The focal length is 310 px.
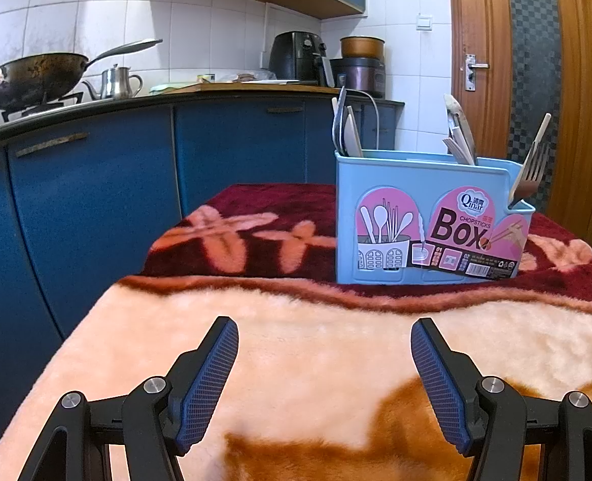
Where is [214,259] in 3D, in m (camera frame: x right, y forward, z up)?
(-0.084, 0.318, -0.020)

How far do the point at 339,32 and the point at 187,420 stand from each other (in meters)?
1.944

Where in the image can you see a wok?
[37, 77]

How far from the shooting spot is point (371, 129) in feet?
4.248

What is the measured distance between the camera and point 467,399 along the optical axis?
6.4 cm

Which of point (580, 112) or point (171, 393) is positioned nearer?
point (171, 393)

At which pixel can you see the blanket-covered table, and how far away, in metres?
(324,334), 0.200 metres

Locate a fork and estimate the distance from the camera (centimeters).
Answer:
(529, 169), 19.3 centimeters

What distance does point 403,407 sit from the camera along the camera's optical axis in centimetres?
14.4

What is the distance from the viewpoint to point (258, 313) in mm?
226

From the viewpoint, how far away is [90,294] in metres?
0.570

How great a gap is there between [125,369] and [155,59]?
1.187 m

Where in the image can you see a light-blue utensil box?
[430,217]

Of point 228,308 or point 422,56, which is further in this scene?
point 422,56

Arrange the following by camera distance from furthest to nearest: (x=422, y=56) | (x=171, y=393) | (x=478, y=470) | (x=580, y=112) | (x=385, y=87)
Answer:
(x=385, y=87) → (x=422, y=56) → (x=580, y=112) → (x=171, y=393) → (x=478, y=470)

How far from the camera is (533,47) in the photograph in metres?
0.893

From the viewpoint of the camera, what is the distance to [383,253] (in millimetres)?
252

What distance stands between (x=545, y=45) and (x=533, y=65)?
0.417 feet

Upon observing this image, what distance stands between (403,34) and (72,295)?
1.749 meters

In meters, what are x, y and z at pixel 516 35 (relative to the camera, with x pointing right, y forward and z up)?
(0.958, 0.917, 0.934)

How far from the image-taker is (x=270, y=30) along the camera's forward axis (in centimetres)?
131.9
